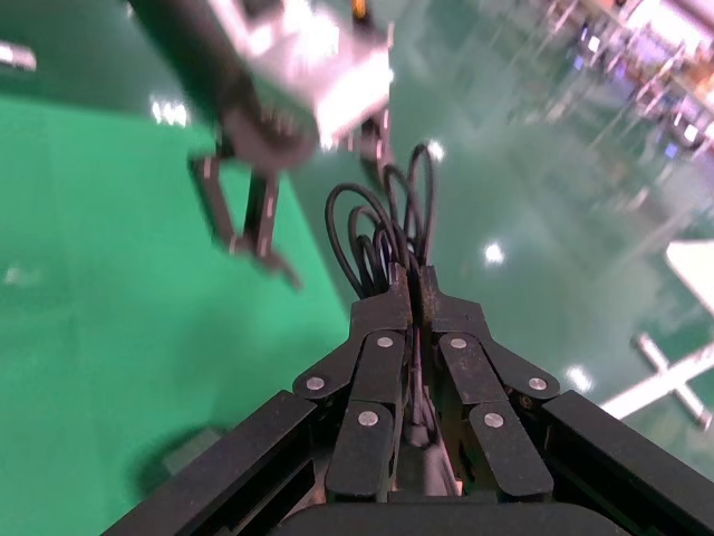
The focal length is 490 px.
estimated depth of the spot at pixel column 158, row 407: 417 millimetres
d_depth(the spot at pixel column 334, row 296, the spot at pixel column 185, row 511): 545 millimetres
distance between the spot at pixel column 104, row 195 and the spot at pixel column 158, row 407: 247 millimetres
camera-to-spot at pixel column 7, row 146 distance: 509 millimetres
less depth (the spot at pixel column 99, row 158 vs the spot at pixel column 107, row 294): The spot at pixel column 107, row 294
